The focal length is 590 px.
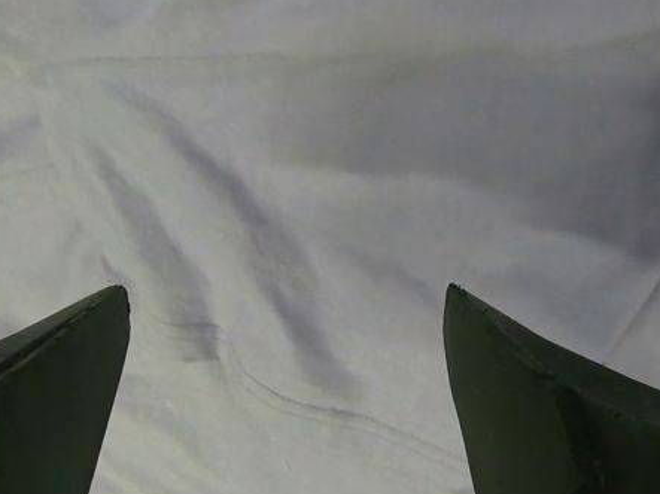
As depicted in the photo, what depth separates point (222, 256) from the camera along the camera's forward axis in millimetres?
216

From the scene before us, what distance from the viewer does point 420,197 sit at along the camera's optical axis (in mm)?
185

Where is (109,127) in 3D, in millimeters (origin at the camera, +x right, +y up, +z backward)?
(-79, 43, -206)

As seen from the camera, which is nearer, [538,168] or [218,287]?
[538,168]

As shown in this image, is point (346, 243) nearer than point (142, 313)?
Yes

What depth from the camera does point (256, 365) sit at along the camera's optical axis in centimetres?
23.7

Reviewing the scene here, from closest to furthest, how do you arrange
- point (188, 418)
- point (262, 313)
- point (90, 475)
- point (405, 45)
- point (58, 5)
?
point (90, 475) → point (405, 45) → point (58, 5) → point (262, 313) → point (188, 418)

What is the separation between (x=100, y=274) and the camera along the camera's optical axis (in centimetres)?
24.5

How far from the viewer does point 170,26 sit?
18.0 centimetres

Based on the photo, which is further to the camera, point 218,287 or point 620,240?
point 218,287

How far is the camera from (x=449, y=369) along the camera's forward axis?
0.471ft

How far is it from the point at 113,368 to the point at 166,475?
0.201 metres

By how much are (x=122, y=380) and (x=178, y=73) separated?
0.522 feet

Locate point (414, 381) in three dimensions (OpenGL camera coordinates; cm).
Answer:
(3.1, -5.0, -22.0)

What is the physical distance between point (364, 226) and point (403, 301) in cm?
3.1

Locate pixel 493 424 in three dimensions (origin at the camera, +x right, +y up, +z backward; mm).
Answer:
(30, -32, -109)

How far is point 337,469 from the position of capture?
0.859ft

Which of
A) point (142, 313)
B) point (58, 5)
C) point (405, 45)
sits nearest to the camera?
point (405, 45)

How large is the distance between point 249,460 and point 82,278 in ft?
0.377

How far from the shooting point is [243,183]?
20.2 centimetres

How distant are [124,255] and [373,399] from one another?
4.41 inches

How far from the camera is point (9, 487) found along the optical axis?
0.089m

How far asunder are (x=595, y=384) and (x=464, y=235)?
0.104 meters
